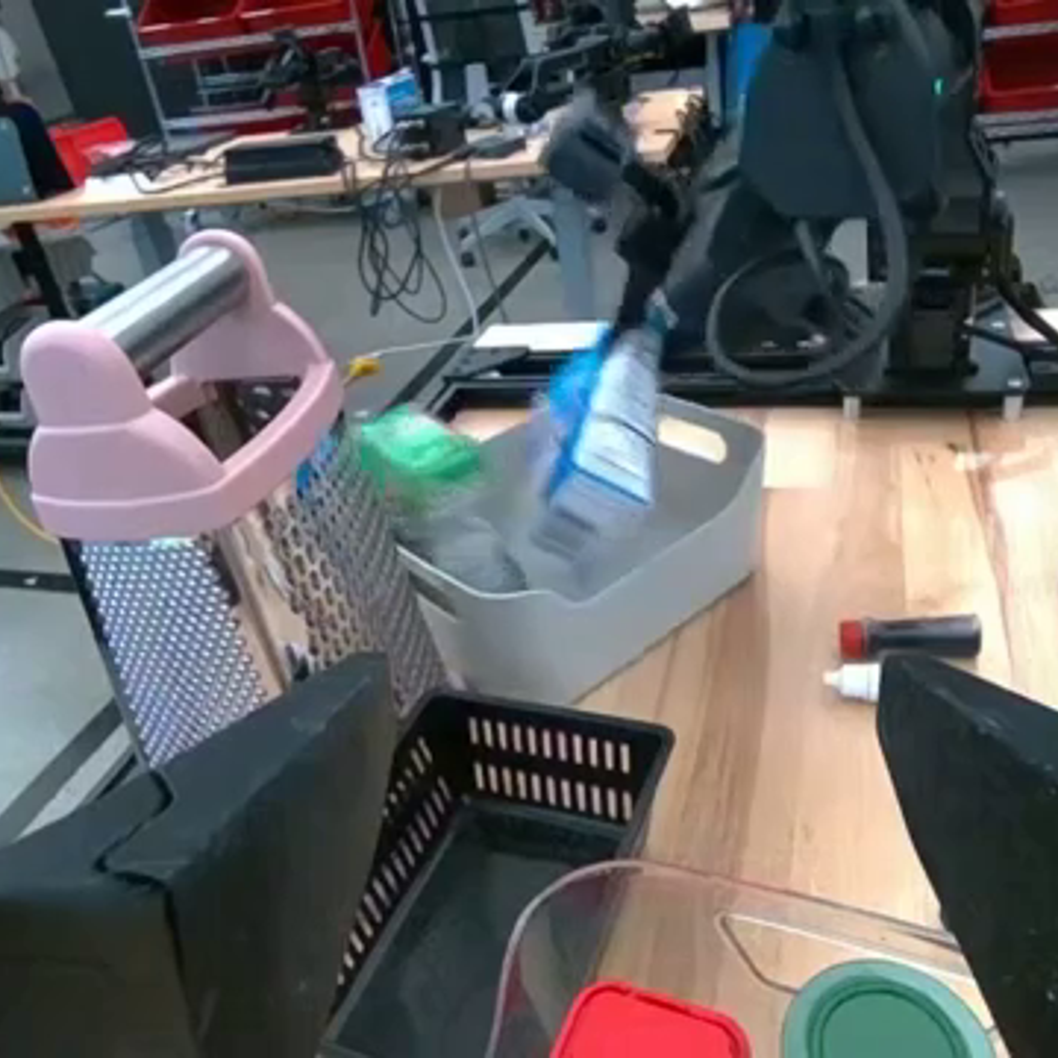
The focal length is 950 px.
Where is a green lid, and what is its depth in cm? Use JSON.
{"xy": [874, 1012], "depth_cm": 21.8}
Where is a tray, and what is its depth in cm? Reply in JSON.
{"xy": [521, 797], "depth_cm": 41.6}
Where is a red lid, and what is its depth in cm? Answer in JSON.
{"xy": [853, 645], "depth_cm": 47.0}
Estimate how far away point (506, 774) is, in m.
0.413
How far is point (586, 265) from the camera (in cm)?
248.5
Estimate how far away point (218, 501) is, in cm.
30.3
